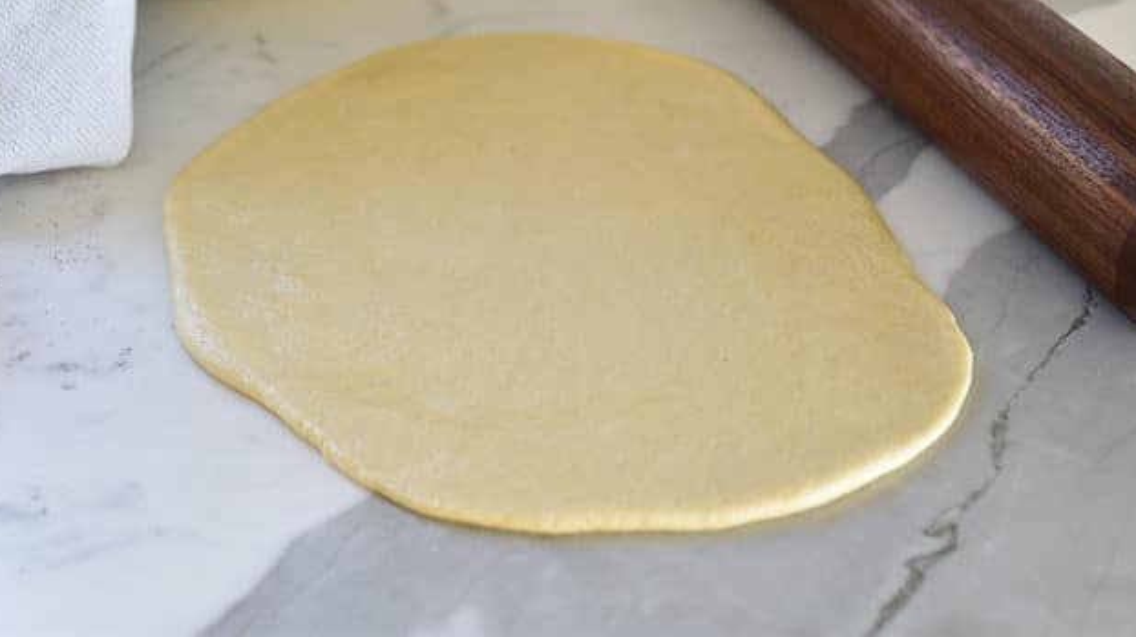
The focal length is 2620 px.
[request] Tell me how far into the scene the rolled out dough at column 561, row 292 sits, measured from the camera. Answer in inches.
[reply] 36.1 inches from the camera.
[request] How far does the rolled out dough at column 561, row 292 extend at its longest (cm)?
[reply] I make the rolled out dough at column 561, row 292 about 28.5 centimeters.
